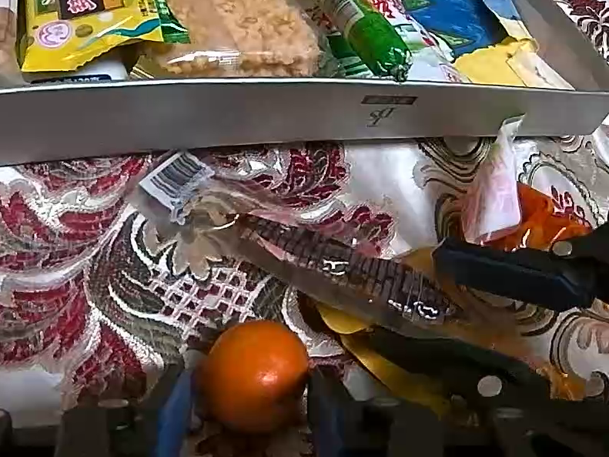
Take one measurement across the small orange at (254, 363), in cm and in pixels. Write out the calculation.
Actual span ≈ 3.3 cm
Opposite edges: (241, 431), (263, 320)
Apparent span = √((263 − 241)² + (431 − 320)²) = 113 px
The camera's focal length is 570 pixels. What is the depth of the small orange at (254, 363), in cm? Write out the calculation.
Depth = focal length × actual span ÷ apparent span = 570 × 3.3 ÷ 113 = 16.6 cm
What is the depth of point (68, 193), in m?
0.186
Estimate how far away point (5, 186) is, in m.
0.176
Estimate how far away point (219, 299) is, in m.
0.190
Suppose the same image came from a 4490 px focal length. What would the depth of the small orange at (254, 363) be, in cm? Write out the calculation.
Depth = focal length × actual span ÷ apparent span = 4490 × 3.3 ÷ 113 = 131.1 cm
